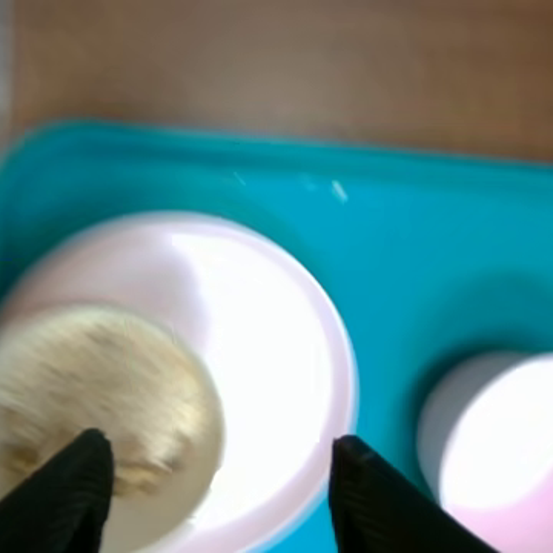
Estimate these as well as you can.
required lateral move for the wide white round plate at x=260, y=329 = right
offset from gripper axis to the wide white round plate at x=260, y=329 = 2.0 cm to the right, then 6.5 cm down
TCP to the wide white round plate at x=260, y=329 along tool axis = 15.0 cm
